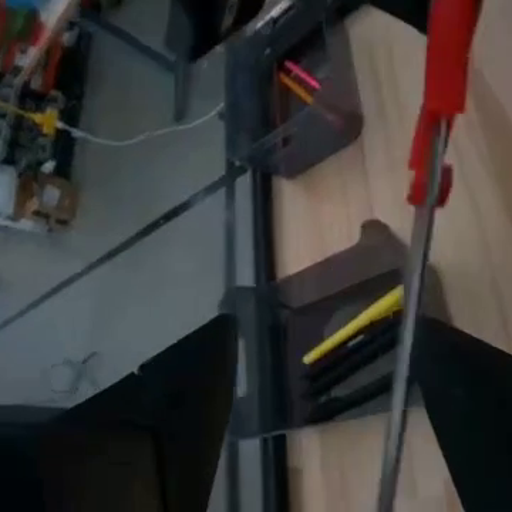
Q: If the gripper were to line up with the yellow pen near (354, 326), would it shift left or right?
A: Right for the yellow pen near (354, 326).
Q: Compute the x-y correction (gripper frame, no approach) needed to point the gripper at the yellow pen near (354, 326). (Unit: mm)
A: It's 44 mm right and 139 mm down in the gripper's frame.
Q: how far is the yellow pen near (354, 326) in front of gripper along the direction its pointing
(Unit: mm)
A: About 268 mm along the axis.
